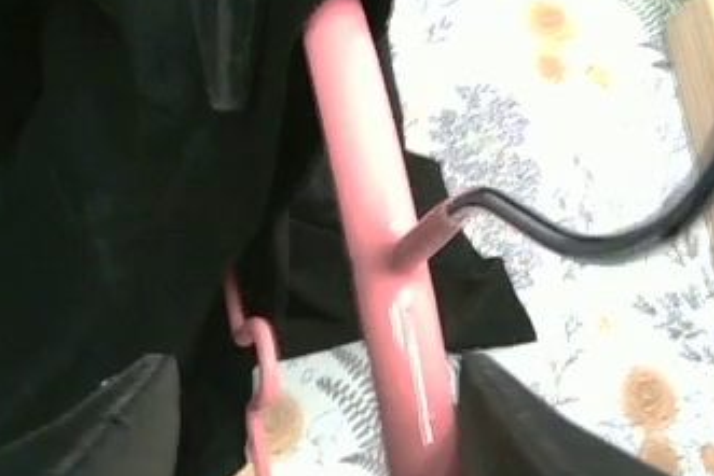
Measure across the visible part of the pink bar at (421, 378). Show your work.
Real size ≈ 1.0 cm
Opposite edges: (376, 387), (448, 374)
Apparent size = sqrt((448 - 376)^2 + (387 - 374)^2) = 73 px
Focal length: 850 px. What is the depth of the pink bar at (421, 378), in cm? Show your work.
Depth = focal length * real size / apparent size = 850 * 1.0 / 73 = 11.6 cm
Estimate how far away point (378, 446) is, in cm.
46.8
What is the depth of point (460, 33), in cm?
59.4
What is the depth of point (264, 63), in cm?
16.2
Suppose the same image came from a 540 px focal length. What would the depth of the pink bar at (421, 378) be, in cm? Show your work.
Depth = focal length * real size / apparent size = 540 * 1.0 / 73 = 7.4 cm
